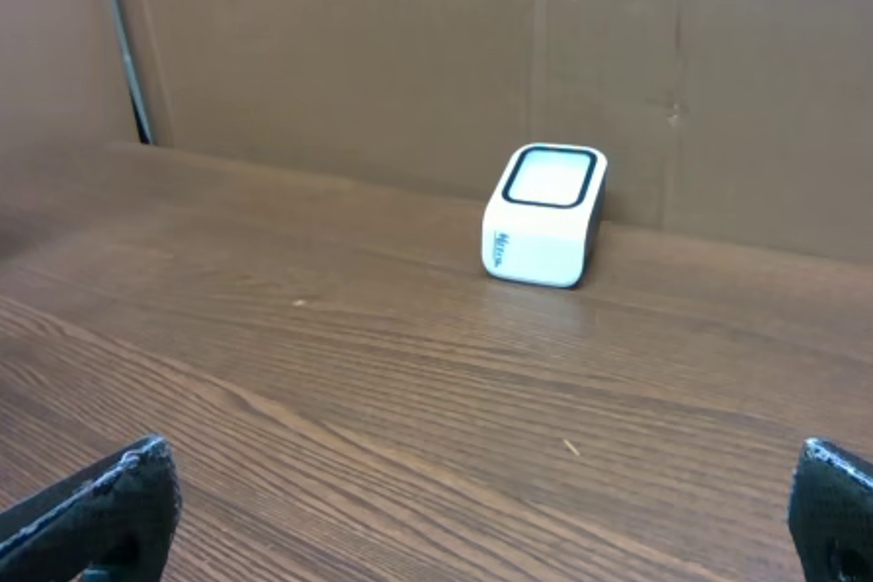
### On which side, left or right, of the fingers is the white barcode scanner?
right

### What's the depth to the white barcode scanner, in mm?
521 millimeters

